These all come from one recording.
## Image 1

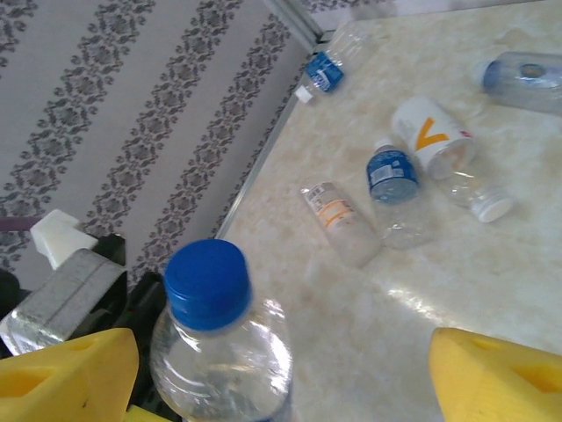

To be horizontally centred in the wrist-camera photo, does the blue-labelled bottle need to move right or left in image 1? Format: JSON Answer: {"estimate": "left"}
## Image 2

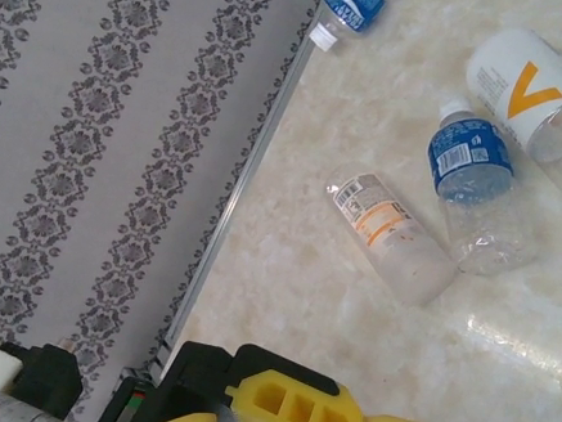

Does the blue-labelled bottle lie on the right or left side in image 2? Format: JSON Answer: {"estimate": "right"}
